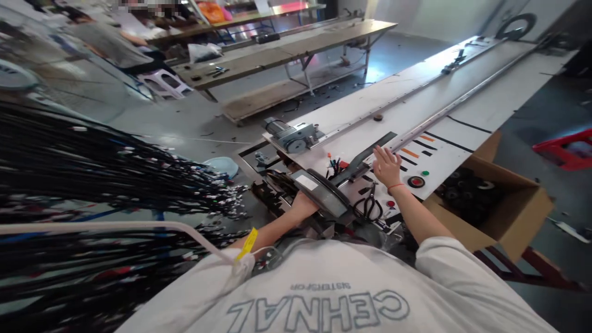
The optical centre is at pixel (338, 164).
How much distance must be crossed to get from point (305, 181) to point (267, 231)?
17.0 centimetres

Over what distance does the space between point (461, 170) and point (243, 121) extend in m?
2.90

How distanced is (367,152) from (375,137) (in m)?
0.31

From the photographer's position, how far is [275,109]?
2.39 m

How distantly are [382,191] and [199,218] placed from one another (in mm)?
1845

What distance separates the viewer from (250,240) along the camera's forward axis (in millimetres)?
166

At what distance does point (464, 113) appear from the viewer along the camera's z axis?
799mm

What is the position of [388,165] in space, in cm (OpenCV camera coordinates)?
(15.5, 0.3, 45.1)

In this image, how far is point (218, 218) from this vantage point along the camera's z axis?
1445mm

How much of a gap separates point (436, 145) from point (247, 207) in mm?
1702

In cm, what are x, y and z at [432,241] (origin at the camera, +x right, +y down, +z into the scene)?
(19.8, 21.2, 30.7)

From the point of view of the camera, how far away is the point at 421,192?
550 millimetres

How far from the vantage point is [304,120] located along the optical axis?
0.82 meters

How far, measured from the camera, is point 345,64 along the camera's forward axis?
235.9cm

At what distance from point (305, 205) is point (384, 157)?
1.005ft

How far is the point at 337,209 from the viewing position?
0.40 m

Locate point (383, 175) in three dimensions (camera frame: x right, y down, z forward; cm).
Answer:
(13.9, 4.2, 45.1)

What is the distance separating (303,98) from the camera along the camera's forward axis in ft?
7.62
